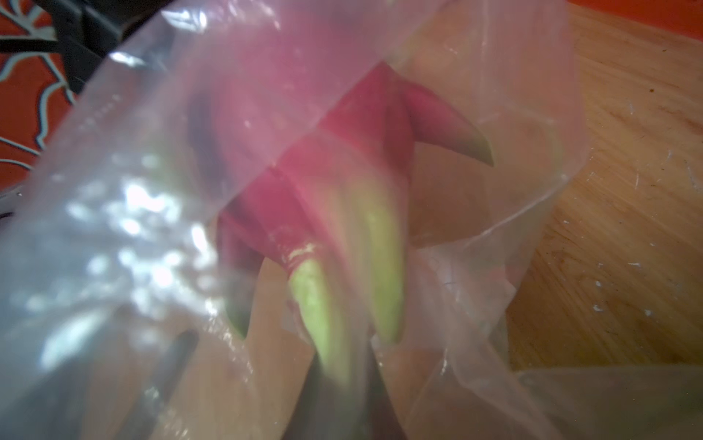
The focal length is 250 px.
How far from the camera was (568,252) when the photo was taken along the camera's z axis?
18.8 centimetres

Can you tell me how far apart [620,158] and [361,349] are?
0.296 m

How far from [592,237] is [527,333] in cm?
9.4

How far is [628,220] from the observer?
19.3cm

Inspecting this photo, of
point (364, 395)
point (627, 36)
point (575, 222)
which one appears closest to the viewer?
point (364, 395)

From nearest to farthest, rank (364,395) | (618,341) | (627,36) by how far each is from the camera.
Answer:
(364,395) < (618,341) < (627,36)

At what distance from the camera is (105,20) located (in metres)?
0.082

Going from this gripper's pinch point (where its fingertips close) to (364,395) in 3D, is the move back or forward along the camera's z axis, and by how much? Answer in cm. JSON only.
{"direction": "back", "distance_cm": 1.9}

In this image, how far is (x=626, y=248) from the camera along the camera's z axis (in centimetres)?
18.3

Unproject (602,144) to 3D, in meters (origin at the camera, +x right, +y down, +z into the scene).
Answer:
(0.245, -0.062, 0.233)

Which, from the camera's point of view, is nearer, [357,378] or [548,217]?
[357,378]

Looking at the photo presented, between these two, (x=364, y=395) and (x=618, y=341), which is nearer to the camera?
(x=364, y=395)

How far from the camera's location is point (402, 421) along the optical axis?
0.491 feet

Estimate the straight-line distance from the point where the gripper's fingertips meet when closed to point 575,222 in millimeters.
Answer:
219

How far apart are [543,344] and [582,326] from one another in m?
0.029

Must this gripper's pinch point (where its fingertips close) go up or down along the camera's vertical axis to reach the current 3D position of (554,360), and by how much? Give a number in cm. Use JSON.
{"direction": "down", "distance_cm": 3.6}

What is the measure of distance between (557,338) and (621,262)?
77 millimetres

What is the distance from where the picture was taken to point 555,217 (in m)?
0.204

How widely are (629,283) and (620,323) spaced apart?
0.101ft

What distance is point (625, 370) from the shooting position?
0.485 feet

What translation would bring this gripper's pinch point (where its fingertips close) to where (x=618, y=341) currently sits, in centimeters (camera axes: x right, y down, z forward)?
(17.3, 2.4, 6.0)

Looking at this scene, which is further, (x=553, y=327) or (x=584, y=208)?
(x=584, y=208)

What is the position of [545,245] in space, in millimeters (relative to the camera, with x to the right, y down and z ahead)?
(159, 22, 194)

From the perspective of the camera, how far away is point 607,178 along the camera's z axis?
215 mm

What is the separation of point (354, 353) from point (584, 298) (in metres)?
0.193

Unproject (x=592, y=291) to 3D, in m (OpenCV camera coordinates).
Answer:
(0.175, 0.050, 0.172)

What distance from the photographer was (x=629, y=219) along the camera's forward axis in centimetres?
19.3
